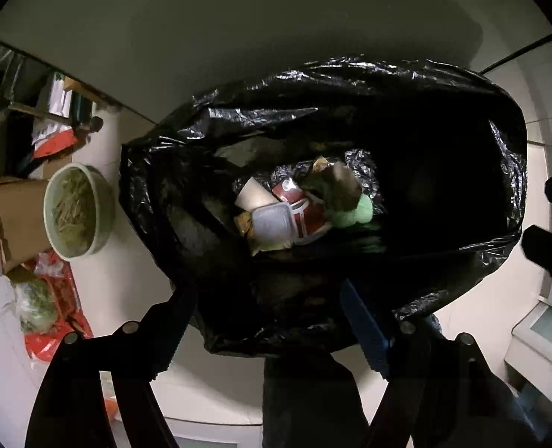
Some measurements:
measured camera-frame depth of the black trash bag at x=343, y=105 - 15.2 centimeters
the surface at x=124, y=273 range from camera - 56.0 centimeters
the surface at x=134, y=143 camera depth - 13.4 centimeters
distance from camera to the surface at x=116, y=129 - 51.2 centimeters
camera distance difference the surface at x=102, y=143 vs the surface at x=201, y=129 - 37.1 centimeters
